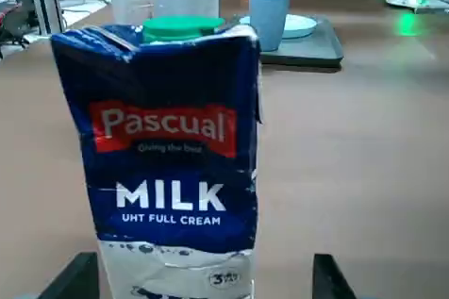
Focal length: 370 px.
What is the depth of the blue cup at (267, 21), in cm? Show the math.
Physical size ~ 6.8 cm
Edge pixels: (250, 21), (285, 21)
Size in pixels = 285 - 250 = 35 px
Distance = focal length * physical size / size in pixels = 370 * 6.8 / 35 = 71.9 cm
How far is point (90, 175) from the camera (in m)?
0.146
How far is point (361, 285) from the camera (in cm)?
27.2
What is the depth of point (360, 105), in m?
0.545
